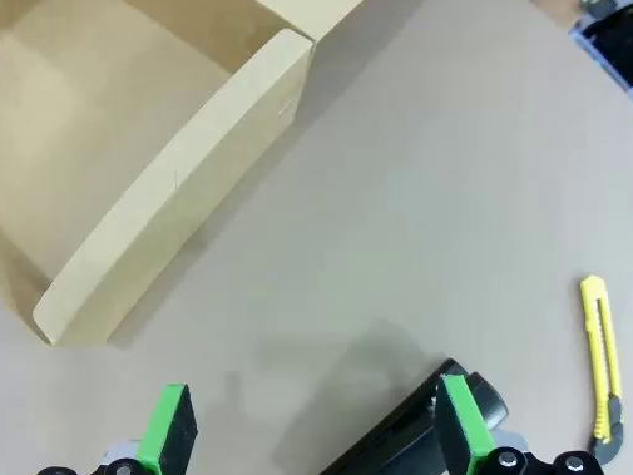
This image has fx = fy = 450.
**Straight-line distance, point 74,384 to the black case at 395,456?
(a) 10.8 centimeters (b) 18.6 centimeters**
b

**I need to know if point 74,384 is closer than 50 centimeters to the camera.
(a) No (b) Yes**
b

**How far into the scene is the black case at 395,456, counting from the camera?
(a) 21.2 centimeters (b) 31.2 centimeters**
a

